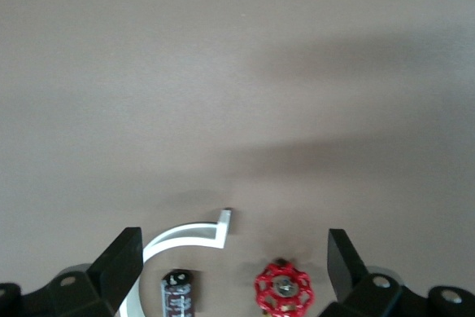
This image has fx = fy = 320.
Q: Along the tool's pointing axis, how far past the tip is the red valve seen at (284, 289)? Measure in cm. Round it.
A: ~10 cm
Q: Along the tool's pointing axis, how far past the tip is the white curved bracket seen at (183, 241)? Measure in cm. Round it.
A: ~11 cm
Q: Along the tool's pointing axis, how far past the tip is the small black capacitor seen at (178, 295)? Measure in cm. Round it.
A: ~11 cm
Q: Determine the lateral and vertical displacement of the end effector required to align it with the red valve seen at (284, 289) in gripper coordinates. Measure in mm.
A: right by 35 mm and down by 86 mm
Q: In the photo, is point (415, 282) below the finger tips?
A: yes
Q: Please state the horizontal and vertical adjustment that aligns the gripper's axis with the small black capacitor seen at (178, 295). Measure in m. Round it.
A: left by 0.06 m and down by 0.10 m
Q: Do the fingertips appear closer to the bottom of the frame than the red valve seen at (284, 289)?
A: no
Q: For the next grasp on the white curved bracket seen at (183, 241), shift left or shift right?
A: left
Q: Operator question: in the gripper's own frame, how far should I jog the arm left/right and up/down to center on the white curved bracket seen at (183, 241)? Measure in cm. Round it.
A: left by 5 cm and down by 5 cm
